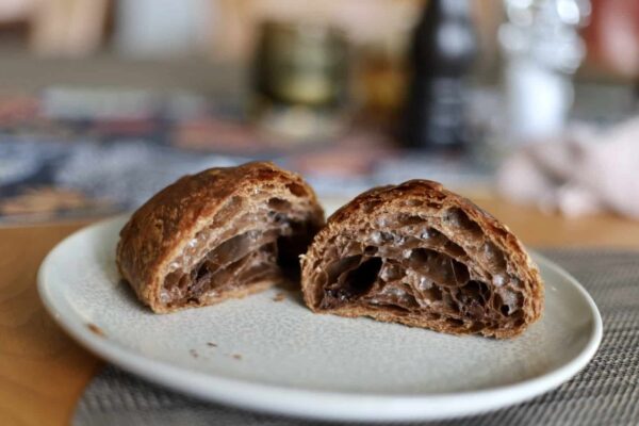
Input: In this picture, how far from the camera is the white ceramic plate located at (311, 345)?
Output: About 48.0 centimeters
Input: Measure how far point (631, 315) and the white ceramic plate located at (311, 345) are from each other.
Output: About 14.9 centimeters
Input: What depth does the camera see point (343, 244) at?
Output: About 51.8 centimeters
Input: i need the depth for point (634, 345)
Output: About 50.7 centimeters
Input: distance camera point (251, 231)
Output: About 53.4 centimeters
